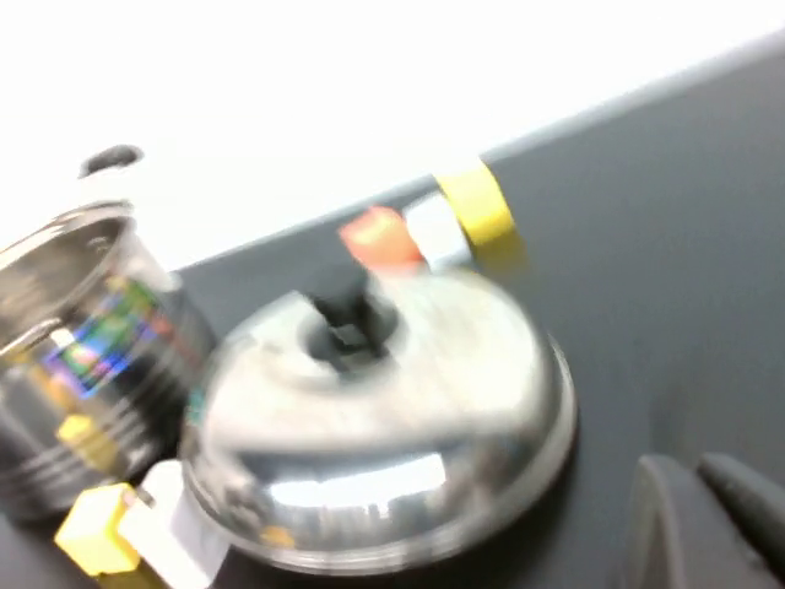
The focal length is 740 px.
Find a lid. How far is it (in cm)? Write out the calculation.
Pixel: (385, 416)
Edge pixels: (212, 520), (534, 326)
Apparent span = sqrt((534 - 212)**2 + (520 - 326)**2) = 376 px
Actual span ~ 18.9 cm
Distance from the camera = focal length * actual span / apparent span = 740 * 18.9 / 376 = 37.2 cm
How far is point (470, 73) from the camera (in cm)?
64.1
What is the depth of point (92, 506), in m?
0.42
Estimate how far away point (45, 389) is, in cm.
44.6
